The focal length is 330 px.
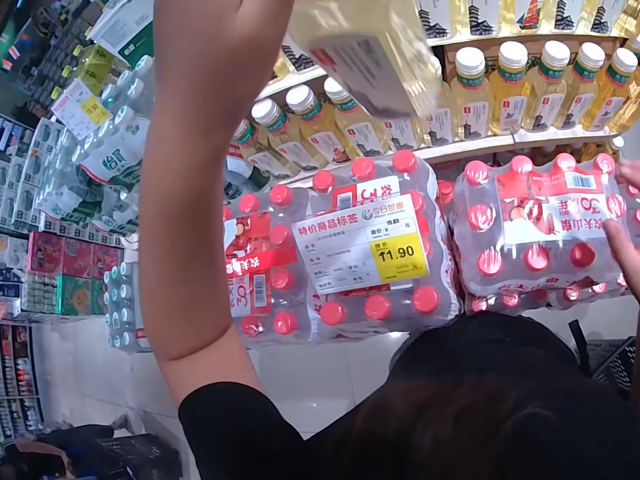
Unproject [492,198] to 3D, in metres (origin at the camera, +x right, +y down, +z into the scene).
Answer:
(0.207, -0.055, 0.360)

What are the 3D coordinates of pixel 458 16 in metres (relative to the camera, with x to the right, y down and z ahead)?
(0.157, -0.301, 0.329)

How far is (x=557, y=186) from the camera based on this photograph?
1.066 feet

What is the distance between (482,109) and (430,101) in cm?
28.5

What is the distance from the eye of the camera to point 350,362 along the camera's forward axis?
1473mm

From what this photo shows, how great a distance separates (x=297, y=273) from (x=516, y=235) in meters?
0.29

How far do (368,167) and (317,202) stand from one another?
10.3 centimetres

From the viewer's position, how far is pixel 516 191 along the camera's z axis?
345mm

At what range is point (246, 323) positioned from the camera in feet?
1.52

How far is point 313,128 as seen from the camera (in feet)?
1.67

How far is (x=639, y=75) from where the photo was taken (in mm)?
301

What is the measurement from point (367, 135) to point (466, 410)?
441 millimetres

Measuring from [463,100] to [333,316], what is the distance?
373 millimetres

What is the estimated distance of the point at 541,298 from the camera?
537 mm

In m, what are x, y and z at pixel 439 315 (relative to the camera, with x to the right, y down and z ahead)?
(0.154, 0.098, 0.398)

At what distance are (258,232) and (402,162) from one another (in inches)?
8.84

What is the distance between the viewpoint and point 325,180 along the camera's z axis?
457 millimetres

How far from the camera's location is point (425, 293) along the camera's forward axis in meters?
0.36
